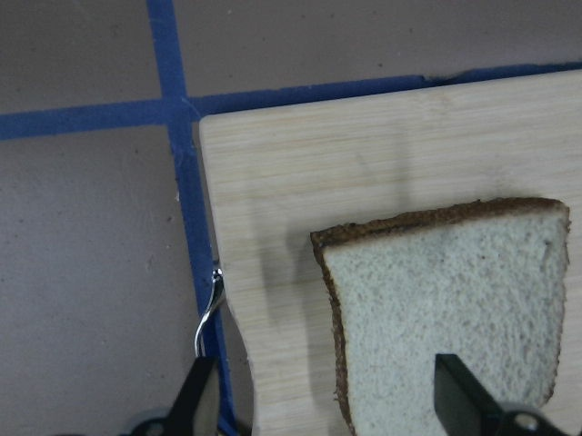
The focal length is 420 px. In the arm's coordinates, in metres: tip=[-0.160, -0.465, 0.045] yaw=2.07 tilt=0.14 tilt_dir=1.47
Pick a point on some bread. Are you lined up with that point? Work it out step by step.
Bread: pixel (461, 279)
Spot straight below the gripper: (311, 334)
Offset right in the image ~ 0.061 m
Offset up in the image ~ 0.027 m
Image right, in the arm's axes = (cos(yaw), sin(yaw)) = (cos(2.07), sin(2.07)) = (-0.479, 0.878)
Image up, in the arm's axes = (-sin(yaw), cos(yaw)) = (-0.878, -0.479)
Move = offset right * image right + offset up * image up = 0.061 * (-0.479, 0.878) + 0.027 * (-0.878, -0.479) = (-0.053, 0.041) m
Target = tip + move = (-0.160, -0.465) + (-0.053, 0.041) = (-0.213, -0.424) m
Distance to move = sqrt((-0.053)**2 + 0.041**2) = 0.067 m
Lined up (within 0.02 m)? 0.067 >= 0.02, so no
